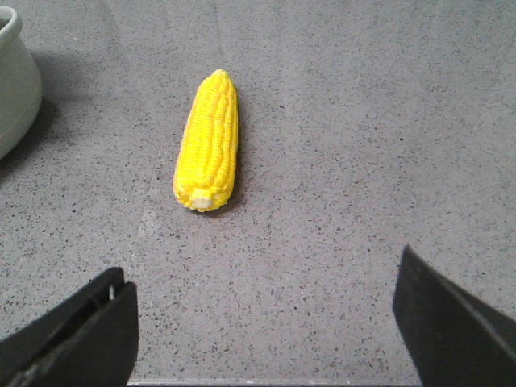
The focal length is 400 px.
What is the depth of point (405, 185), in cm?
35.0
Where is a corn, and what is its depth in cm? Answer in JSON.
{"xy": [203, 181], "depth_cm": 31.0}
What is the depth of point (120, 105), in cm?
44.7
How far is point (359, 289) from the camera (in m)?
0.289
